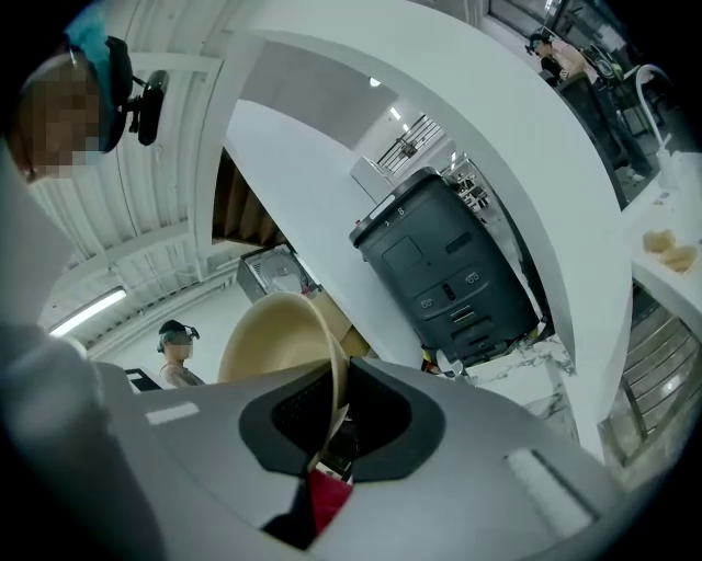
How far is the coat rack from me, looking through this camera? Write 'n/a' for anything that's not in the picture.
n/a
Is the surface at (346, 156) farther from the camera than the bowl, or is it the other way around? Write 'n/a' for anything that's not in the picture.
the surface at (346, 156)
